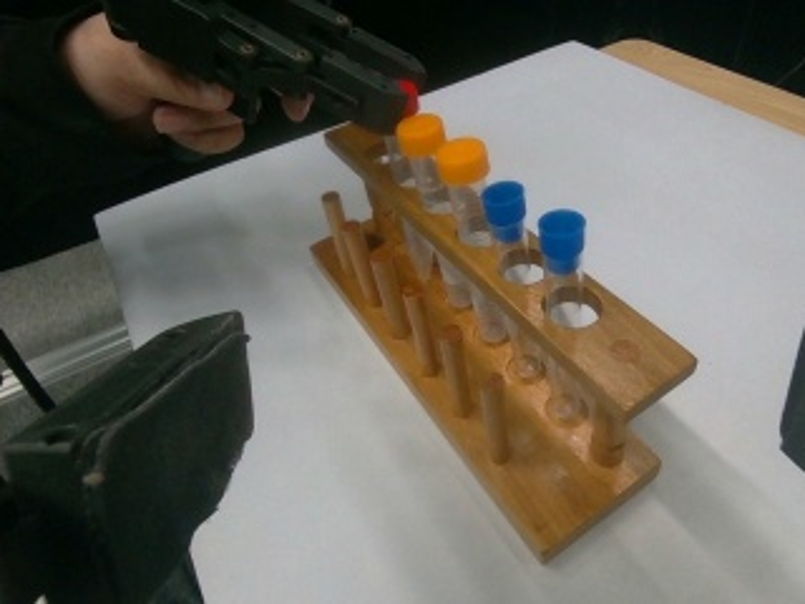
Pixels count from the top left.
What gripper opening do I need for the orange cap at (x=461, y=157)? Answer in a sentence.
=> The real width of the orange cap at (x=461, y=157) is roughly 0.020 m.
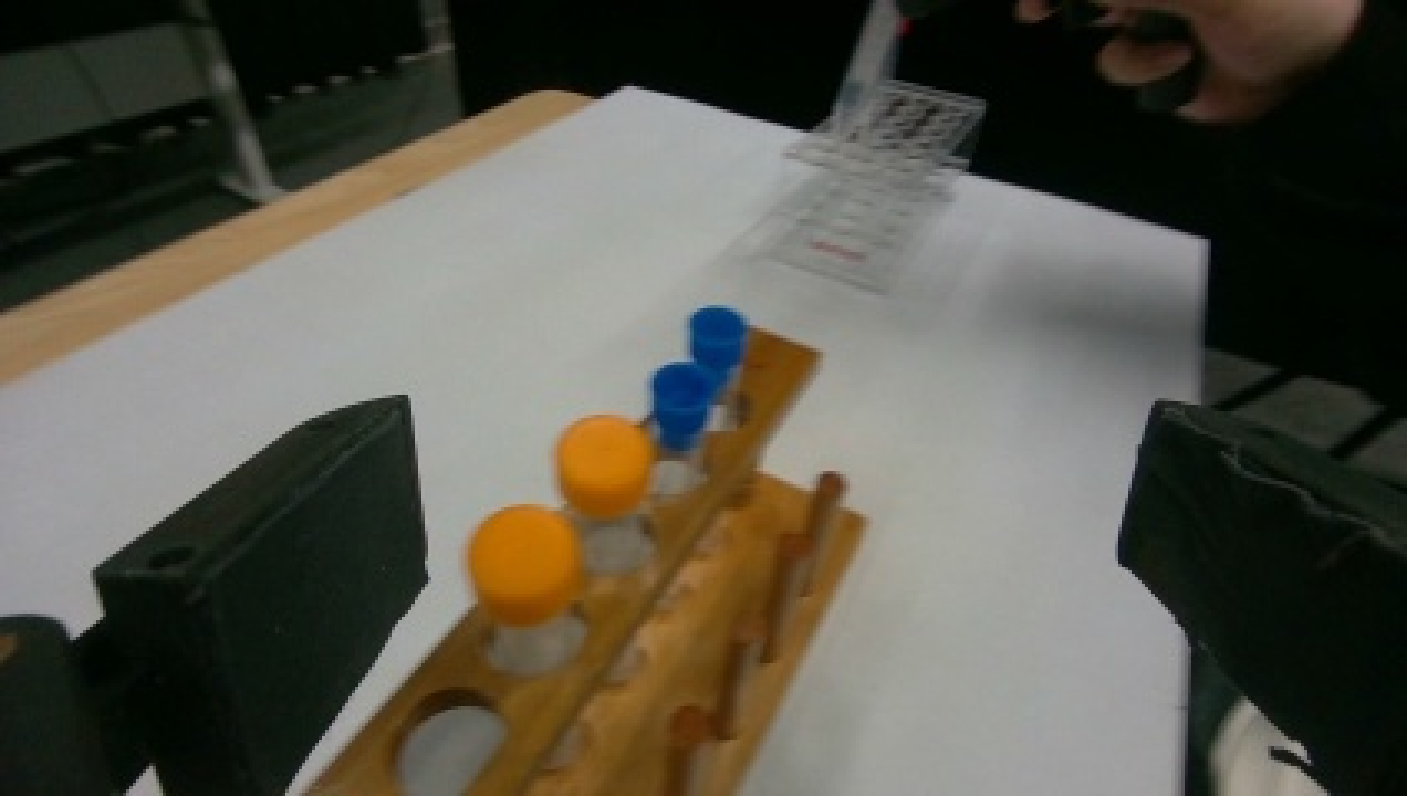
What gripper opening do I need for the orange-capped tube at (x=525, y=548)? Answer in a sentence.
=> The real width of the orange-capped tube at (x=525, y=548) is roughly 0.019 m.
